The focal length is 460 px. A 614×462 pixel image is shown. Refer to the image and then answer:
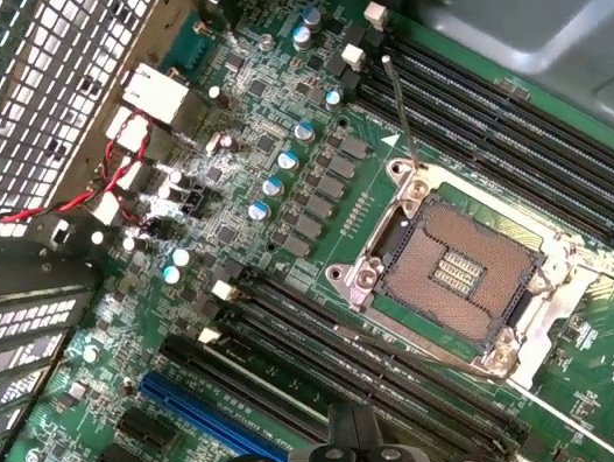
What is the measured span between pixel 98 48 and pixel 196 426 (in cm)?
16.2

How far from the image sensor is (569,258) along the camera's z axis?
199 millimetres

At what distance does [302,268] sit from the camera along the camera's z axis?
8.43 inches

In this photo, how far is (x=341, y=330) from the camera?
210 mm

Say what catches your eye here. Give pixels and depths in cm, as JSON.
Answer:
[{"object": "open socket", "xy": [464, 272], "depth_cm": 20.7}]

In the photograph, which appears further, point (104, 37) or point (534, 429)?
point (534, 429)

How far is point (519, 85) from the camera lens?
208mm

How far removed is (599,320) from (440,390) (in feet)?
0.257

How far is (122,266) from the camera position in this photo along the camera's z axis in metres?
0.223

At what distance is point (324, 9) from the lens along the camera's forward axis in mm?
218

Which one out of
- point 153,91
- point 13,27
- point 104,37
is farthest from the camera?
point 153,91

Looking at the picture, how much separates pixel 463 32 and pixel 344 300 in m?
0.133

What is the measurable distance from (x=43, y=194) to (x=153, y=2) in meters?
0.088

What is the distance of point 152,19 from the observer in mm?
189

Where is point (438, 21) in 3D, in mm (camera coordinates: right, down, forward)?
(60, -95, 210)

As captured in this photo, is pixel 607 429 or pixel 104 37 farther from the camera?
pixel 607 429

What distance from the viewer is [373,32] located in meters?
0.195

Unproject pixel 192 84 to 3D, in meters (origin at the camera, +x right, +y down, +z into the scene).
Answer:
(-0.054, -0.069, 0.221)
